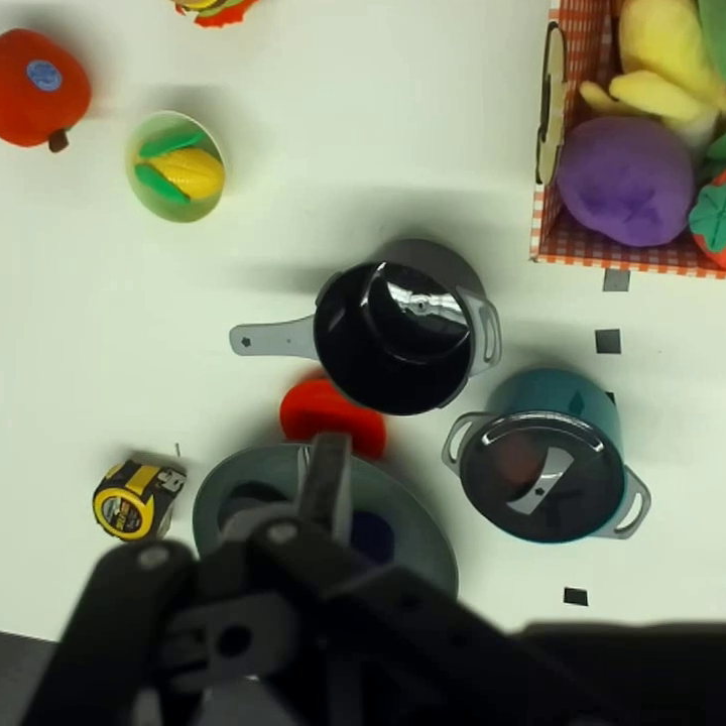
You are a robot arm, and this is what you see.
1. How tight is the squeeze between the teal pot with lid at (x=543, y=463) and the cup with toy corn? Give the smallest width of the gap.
23.4 centimeters
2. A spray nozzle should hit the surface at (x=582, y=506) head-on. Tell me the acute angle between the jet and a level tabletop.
82 deg
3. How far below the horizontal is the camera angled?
59 deg
